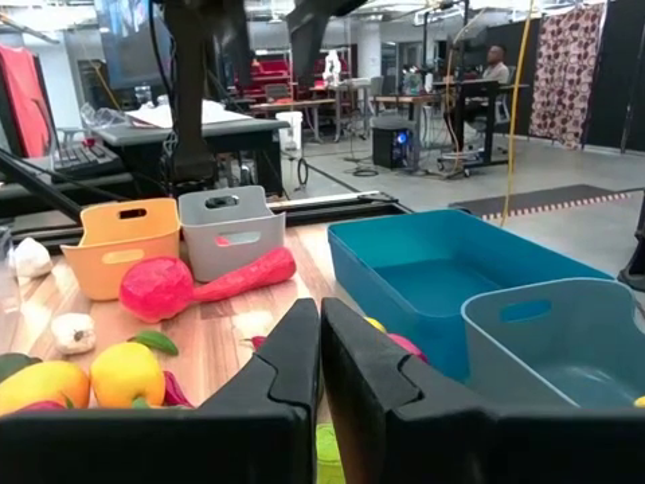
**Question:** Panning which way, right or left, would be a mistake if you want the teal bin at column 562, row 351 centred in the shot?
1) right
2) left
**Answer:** 2

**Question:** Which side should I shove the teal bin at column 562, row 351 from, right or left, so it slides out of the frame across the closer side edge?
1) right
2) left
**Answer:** 2

